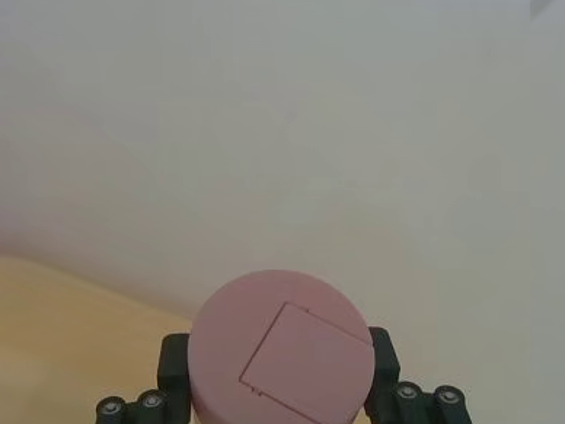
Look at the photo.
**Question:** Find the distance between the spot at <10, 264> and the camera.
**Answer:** The spot at <10, 264> sits about 30.0 cm away.

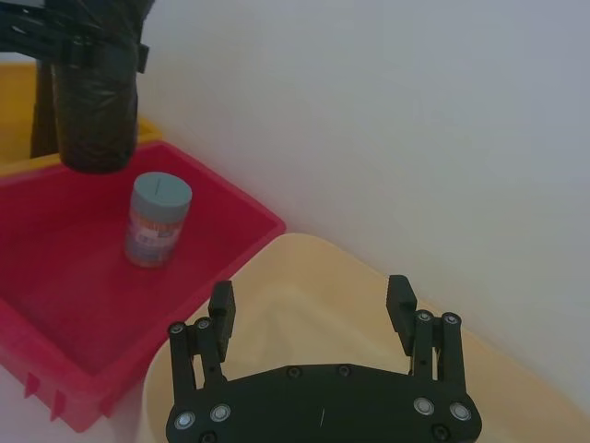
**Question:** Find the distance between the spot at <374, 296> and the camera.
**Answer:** The spot at <374, 296> sits about 35.6 cm away.

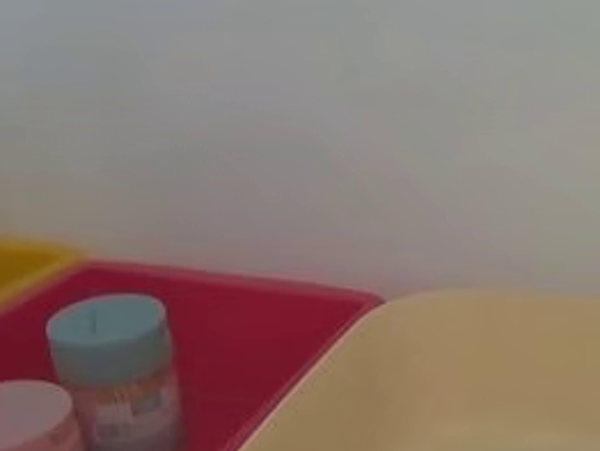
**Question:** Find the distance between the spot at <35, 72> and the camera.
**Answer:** The spot at <35, 72> sits about 55.1 cm away.

